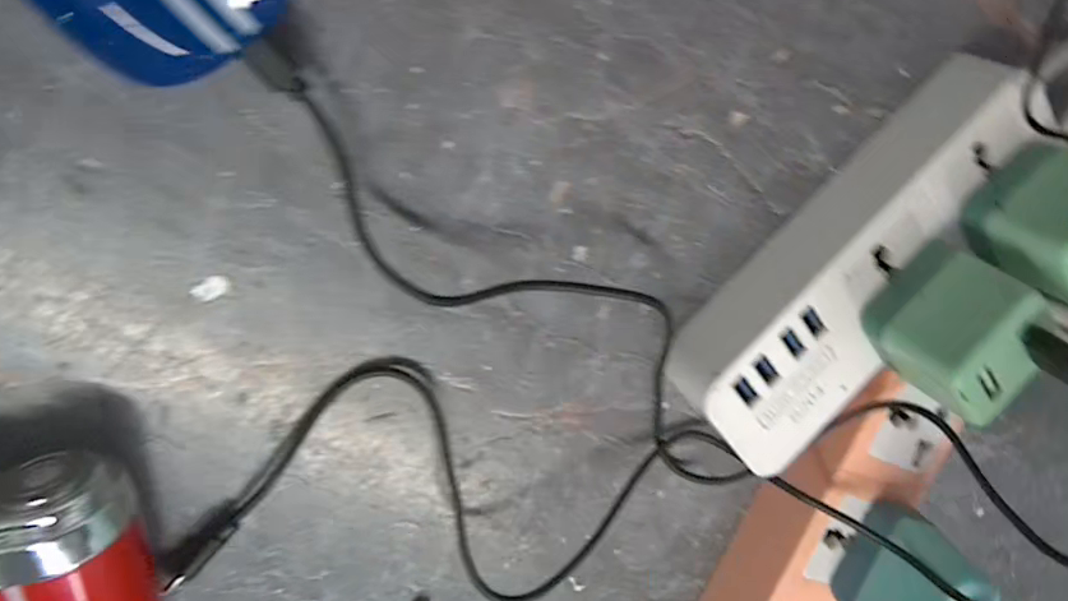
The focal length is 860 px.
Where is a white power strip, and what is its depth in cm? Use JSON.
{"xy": [771, 364], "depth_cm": 28.2}
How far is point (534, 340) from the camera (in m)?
0.28
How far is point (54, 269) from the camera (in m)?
0.21
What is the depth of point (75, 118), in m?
0.21
